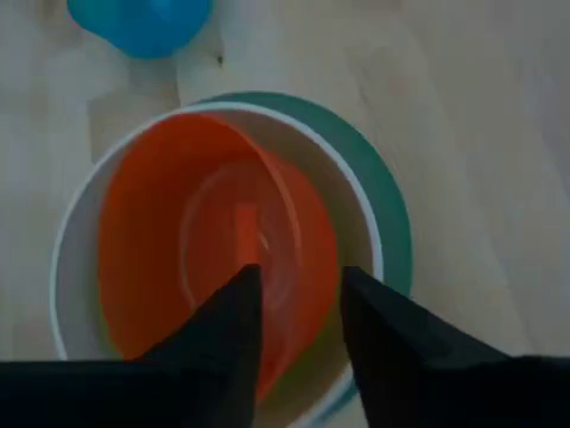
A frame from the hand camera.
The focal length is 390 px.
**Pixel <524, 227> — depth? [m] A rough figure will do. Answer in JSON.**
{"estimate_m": 0.23}

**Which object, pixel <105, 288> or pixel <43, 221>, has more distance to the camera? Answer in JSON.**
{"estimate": "pixel <43, 221>"}

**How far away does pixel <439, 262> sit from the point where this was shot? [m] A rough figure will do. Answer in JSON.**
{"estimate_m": 0.23}

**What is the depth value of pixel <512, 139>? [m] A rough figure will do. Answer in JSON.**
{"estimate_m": 0.24}

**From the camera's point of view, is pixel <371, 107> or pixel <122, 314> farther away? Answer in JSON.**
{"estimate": "pixel <371, 107>"}

